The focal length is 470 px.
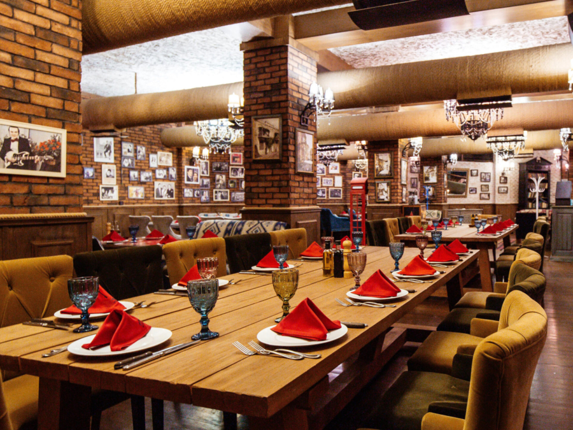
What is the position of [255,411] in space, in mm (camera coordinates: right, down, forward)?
(-63, 402, 965)

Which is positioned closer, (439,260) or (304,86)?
(439,260)

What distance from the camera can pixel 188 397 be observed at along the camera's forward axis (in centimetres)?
103

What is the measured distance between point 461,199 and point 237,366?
1743 cm

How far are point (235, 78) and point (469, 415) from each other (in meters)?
8.49

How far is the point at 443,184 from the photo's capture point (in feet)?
47.4

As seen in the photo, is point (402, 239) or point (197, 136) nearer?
point (402, 239)

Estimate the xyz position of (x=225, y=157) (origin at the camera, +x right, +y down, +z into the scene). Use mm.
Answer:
(-1800, -1699, 14010)

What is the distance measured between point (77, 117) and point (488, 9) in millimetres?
4070

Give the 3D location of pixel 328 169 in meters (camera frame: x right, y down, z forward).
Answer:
(1.46, -1.56, 16.25)

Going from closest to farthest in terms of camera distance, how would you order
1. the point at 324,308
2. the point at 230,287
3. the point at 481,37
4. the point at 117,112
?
the point at 324,308 < the point at 230,287 < the point at 481,37 < the point at 117,112

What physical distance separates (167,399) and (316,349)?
408 mm

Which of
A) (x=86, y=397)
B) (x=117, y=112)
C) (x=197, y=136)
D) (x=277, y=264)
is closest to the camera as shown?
(x=86, y=397)

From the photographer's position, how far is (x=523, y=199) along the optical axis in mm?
16685

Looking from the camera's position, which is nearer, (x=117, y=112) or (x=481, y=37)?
(x=481, y=37)

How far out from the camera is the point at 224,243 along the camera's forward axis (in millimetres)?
3108

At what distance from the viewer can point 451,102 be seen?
6.77 meters

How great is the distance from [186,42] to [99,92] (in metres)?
4.31

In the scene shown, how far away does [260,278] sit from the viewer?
8.25 feet

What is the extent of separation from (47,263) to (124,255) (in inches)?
15.7

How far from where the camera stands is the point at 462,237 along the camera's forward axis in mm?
5115

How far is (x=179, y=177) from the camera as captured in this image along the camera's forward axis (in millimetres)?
12669

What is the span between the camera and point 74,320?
5.31 ft
